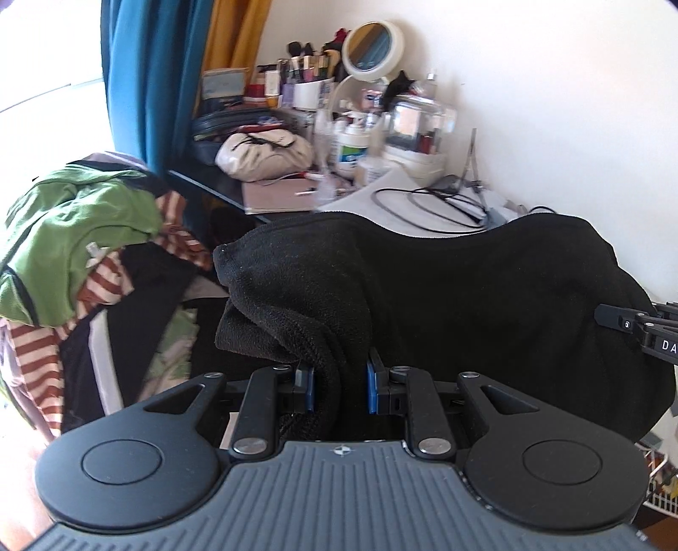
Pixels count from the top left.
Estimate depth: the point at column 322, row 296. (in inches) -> Maybe 5.1in.
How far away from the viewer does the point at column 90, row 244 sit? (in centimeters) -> I'd estimate 43.1cm.
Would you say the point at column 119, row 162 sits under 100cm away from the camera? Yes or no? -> yes
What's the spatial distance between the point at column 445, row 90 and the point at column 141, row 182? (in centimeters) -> Looks like 82.2cm.
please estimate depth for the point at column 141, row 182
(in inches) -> Maybe 21.9in.
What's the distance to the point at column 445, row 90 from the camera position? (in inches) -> The point at column 445, row 90 sits about 29.7in away.
